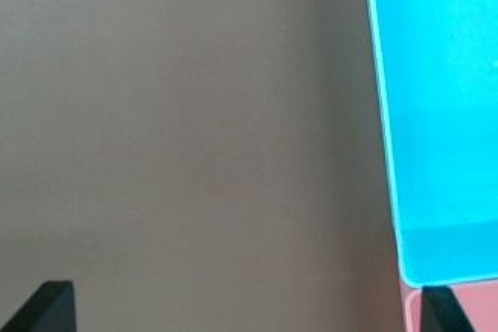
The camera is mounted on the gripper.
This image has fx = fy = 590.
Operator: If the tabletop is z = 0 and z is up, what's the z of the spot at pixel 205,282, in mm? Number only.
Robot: 0
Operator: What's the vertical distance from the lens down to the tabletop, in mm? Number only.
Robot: 552
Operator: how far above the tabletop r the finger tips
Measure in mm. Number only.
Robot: 395
